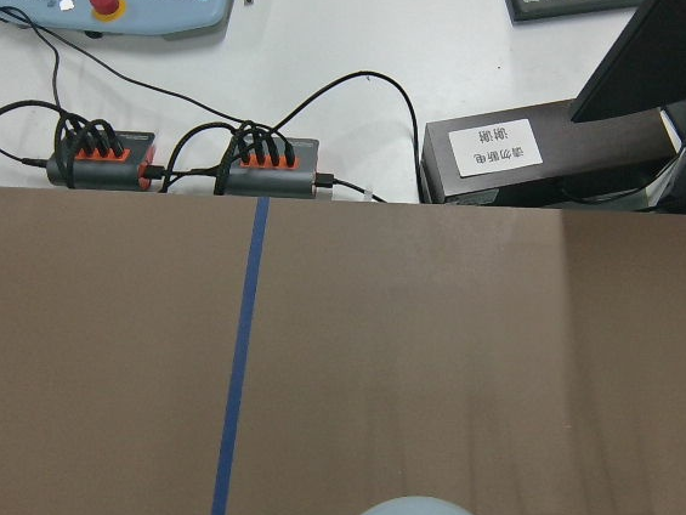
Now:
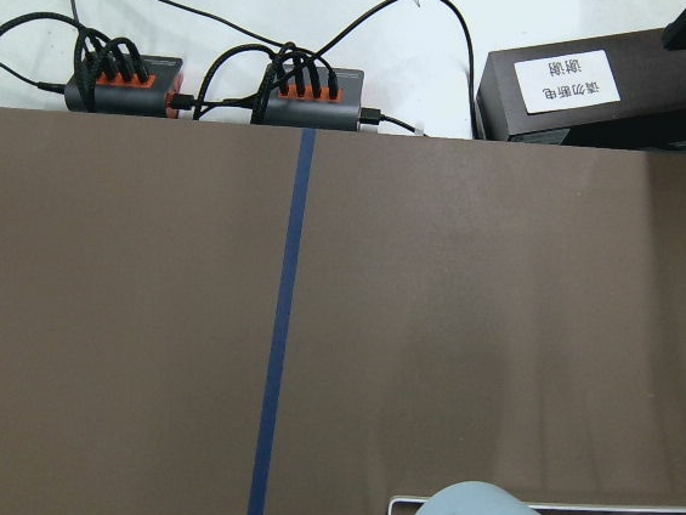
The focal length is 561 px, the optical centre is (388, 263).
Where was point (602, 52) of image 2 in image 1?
[526, 121]
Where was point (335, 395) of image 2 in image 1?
[286, 436]
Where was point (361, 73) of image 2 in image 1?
[315, 142]
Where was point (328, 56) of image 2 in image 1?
[284, 129]
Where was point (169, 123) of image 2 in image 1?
[139, 197]
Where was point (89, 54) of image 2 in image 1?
[68, 132]
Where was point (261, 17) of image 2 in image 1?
[227, 93]
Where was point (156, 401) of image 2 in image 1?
[124, 447]
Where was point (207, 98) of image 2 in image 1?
[175, 169]
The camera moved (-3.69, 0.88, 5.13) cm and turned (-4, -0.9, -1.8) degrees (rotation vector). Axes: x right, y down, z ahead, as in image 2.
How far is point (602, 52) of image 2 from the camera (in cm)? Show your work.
Same point in image 1: (526, 121)
Lens distortion: small
Without the rotation = (526, 121) rotated by (4, 0.9, 1.8) degrees = (543, 83)
Parallax in x = 543 - 602 = -59 px
Pixels from centre = 543 - 388 = 155 px
Depth = (focal length × move right - pixels from centre × move ahead) / parallax = (561 × (-3.69) - 155 × 5.13) / (-59) = (-2070.09 - 795.15) / (-59) = -2865.24 / (-59) = 48.6 cm
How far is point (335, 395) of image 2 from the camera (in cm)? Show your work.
Same point in image 1: (286, 436)
Lens distortion: small
Without the rotation = (286, 436) rotated by (4, 0.9, 1.8) degrees = (292, 390)
Parallax in x = 292 - 335 = -43 px
Pixels from centre = 292 - 388 = -96 px
Depth = (focal length × move right - pixels from centre × move ahead) / parallax = (561 × (-3.69) - (-96) × 5.13) / (-43) = (-2070.09 - (-492.48)) / (-43) = -1577.61 / (-43) = 36.7 cm
